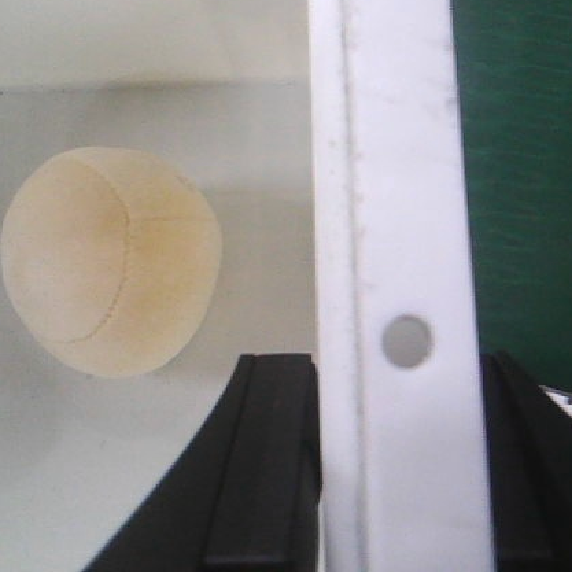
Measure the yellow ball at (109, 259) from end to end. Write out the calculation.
Physical span ≈ 8.3 cm
Opposite edges: (16, 196), (200, 320)
Apparent span = √((200 − 16)² + (320 − 196)²) = 222 px
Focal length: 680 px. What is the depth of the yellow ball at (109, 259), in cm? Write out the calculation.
Distance from the camera = focal length × physical span ÷ apparent span = 680 × 8.3 ÷ 222 = 25.4 cm
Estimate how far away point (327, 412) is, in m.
0.084
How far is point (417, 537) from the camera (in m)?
0.076
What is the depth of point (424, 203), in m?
0.087
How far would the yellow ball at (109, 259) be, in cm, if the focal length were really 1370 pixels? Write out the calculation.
Distance from the camera = focal length × physical span ÷ apparent span = 1370 × 8.3 ÷ 222 = 51.2 cm
